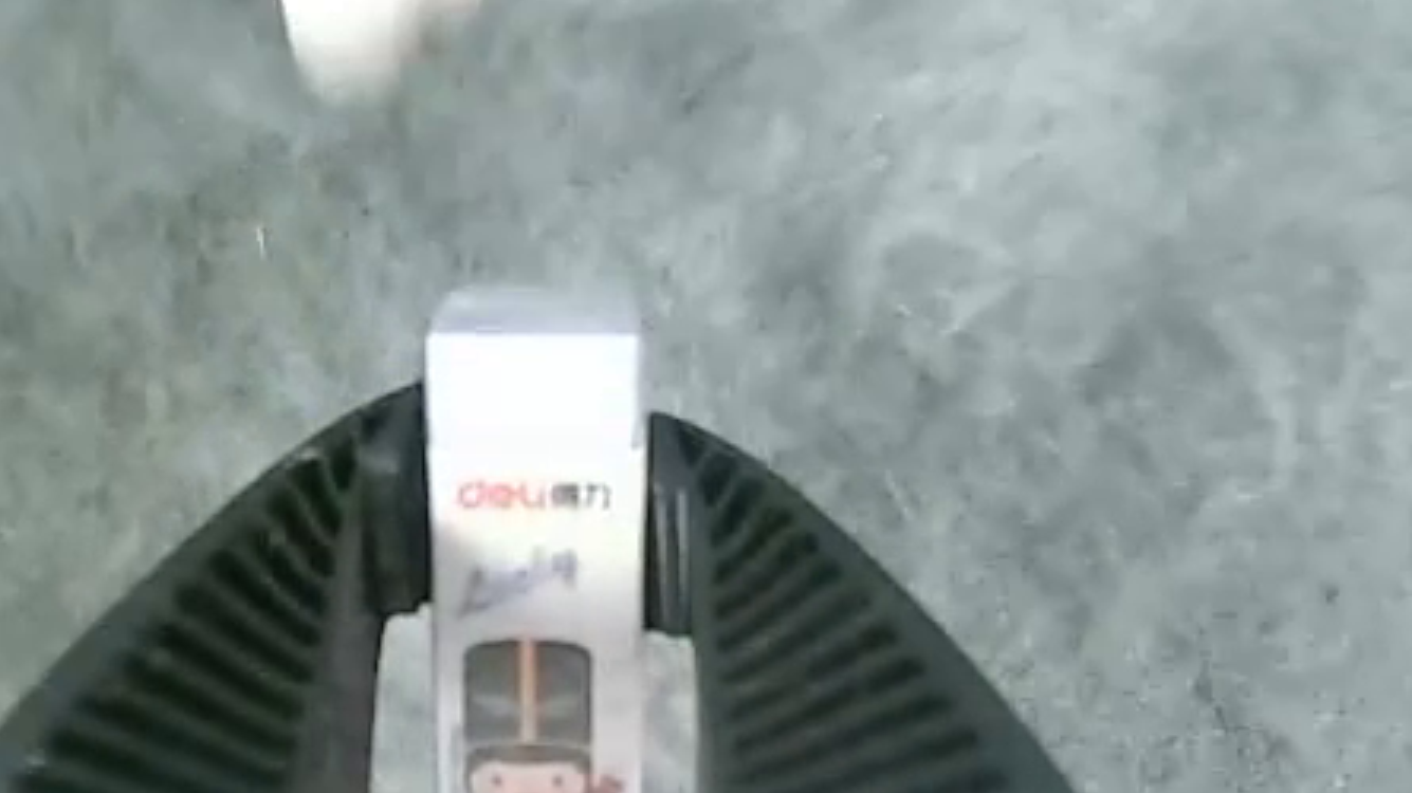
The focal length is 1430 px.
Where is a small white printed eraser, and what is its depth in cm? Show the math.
Location: (528, 566)
Opposite edges: (433, 632), (642, 632)
Size in pixels = 642 - 433 = 209 px
True size ~ 1.8 cm
Depth = focal length * true size / size in pixels = 1430 * 1.8 / 209 = 12.3 cm
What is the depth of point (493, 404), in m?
0.121
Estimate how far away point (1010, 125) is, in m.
0.216
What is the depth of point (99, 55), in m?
0.197
